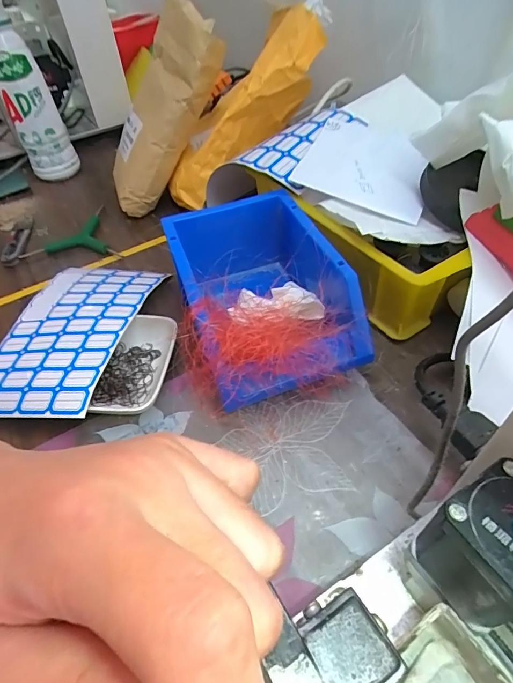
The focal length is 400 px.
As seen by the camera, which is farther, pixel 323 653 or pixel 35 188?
pixel 35 188

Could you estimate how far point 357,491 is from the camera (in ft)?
0.881

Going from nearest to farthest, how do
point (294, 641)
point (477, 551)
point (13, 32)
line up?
point (294, 641)
point (477, 551)
point (13, 32)

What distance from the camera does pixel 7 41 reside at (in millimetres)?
494

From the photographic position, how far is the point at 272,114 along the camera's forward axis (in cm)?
47.1

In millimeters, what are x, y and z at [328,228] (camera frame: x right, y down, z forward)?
(63, -99, 349)

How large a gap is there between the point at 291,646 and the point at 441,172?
36.3 centimetres

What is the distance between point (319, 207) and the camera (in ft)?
1.193

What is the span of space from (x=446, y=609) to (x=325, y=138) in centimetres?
38.5

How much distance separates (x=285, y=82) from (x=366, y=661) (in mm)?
488

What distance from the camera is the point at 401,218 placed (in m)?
0.342

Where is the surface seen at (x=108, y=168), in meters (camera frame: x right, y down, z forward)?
(-0.226, -0.265, 0.612)

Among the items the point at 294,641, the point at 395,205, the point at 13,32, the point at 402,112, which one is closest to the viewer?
the point at 294,641

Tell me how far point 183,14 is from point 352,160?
0.778 feet

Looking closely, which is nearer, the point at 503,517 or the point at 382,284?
the point at 503,517

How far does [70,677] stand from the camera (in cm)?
8.3

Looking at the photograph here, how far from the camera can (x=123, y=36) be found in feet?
2.603

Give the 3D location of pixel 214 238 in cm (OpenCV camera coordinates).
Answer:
(-4.0, -9.9, 38.2)

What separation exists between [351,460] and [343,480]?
15 millimetres

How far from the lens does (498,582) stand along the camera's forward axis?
137 millimetres

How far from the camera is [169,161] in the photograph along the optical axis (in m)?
0.479

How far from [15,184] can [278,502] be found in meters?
0.601

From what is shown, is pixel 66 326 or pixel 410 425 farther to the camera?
pixel 66 326
